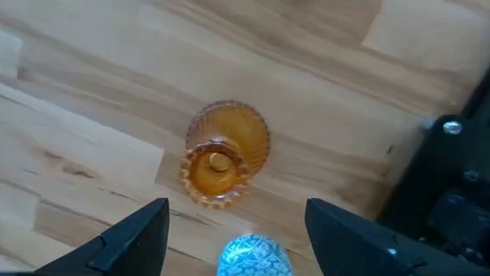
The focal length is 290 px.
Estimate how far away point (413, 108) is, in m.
0.215
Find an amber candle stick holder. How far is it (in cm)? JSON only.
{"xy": [229, 141], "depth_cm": 15.2}
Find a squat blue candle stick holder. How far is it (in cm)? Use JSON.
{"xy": [254, 274], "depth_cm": 22.3}
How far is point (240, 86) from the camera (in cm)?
22.8
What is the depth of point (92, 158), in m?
0.262
